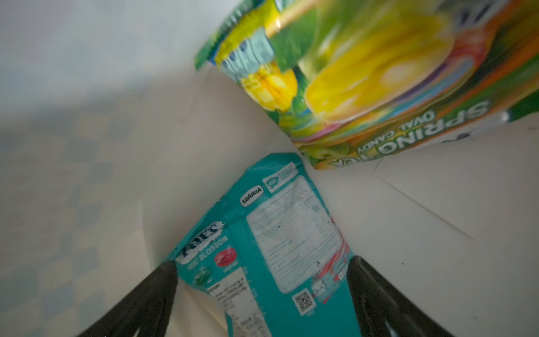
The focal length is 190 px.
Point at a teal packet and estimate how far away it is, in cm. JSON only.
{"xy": [264, 253], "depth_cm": 14.0}
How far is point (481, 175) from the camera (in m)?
0.123
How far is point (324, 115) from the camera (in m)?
0.091
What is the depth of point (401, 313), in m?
0.065
